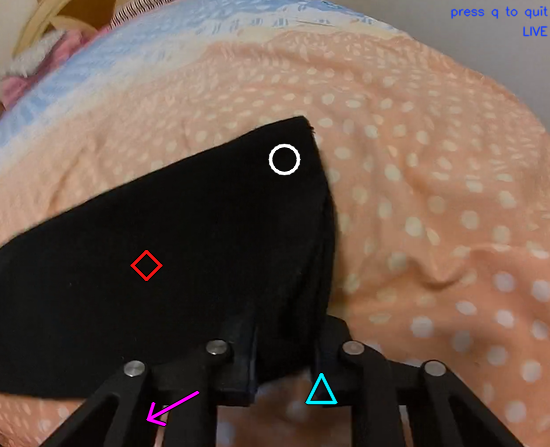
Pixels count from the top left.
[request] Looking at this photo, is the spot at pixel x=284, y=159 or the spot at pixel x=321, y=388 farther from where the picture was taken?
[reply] spot at pixel x=284, y=159
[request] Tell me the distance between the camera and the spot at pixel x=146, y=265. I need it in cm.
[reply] 13.4
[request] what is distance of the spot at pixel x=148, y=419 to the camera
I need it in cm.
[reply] 5.5
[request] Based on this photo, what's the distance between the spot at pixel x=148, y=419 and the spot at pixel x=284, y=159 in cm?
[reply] 13.4
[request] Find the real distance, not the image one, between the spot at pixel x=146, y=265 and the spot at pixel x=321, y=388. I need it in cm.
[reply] 11.0
